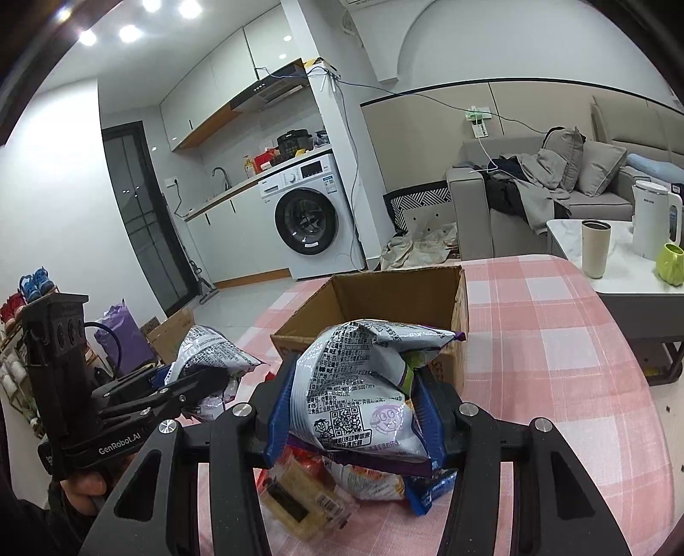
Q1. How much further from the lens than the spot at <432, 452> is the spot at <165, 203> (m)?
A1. about 2.37 meters

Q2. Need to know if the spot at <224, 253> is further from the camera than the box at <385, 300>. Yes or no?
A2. yes

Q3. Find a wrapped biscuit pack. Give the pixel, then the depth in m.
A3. <295, 501>, 0.18 meters

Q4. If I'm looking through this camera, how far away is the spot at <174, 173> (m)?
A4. about 2.47 meters

